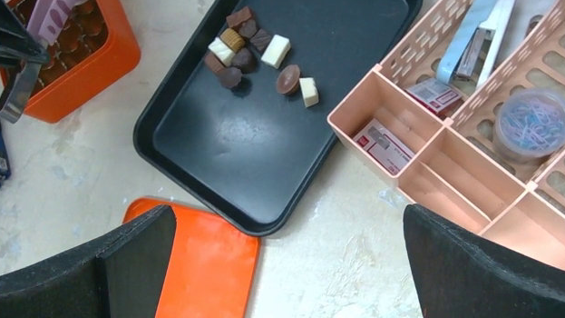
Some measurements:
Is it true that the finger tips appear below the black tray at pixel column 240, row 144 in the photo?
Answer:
yes
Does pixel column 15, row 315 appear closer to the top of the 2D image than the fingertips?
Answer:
no
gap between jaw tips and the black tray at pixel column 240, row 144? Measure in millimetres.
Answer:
340 mm
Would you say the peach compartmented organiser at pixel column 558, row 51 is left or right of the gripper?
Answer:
right
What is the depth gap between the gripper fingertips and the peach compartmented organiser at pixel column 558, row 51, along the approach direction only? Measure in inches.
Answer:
10.2 in
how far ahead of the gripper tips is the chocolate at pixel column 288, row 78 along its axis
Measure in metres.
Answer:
0.289 m
